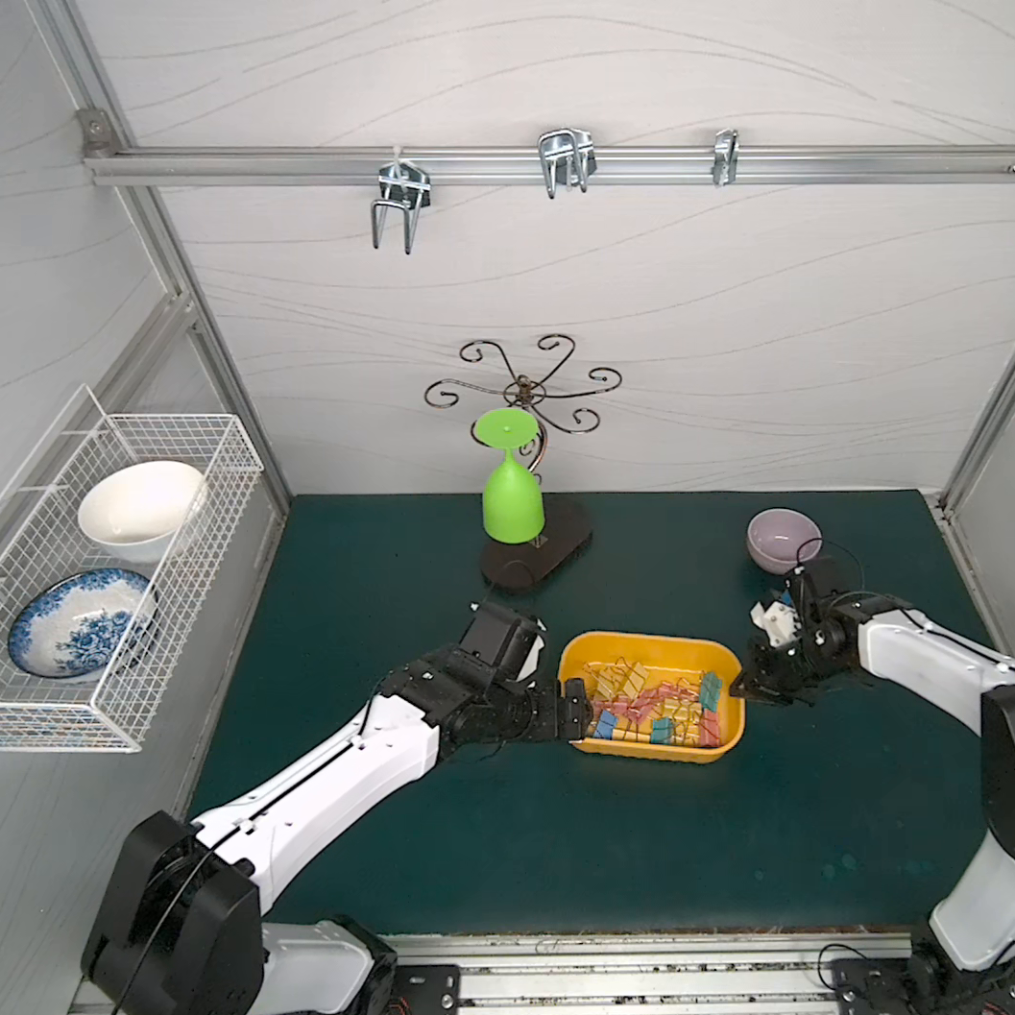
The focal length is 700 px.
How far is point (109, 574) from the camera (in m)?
0.66
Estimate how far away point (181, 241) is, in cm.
91.1
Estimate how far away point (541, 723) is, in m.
0.74
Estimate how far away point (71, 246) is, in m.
0.78
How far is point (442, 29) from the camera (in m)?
0.75
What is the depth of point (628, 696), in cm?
97.0
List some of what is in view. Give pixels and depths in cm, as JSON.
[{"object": "green plastic goblet", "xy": [514, 495], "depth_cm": 91.4}, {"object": "metal double hook", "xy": [404, 187], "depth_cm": 80.2}, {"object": "dark metal cup stand", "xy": [568, 530], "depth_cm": 118.3}, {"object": "metal loop hook", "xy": [568, 157], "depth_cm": 78.3}, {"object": "small metal hook", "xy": [724, 170], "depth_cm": 80.0}, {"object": "blue patterned ceramic plate", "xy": [93, 621], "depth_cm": 66.6}]
